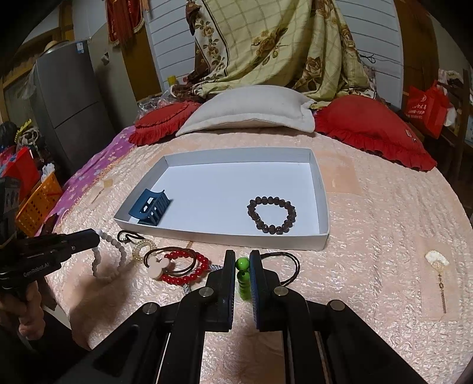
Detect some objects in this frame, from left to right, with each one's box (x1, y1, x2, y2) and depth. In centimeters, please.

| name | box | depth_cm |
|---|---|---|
| white cardboard box | [114, 147, 329, 250] | 31.9 |
| black cord bracelet | [117, 230, 145, 244] | 27.8 |
| red ruffled pillow | [129, 101, 201, 146] | 55.6 |
| black cord bracelet | [143, 247, 197, 277] | 22.2 |
| red bead bracelet | [161, 250, 211, 285] | 21.1 |
| white pillow | [176, 85, 315, 136] | 43.1 |
| dark brown bead bracelet | [247, 196, 297, 235] | 23.7 |

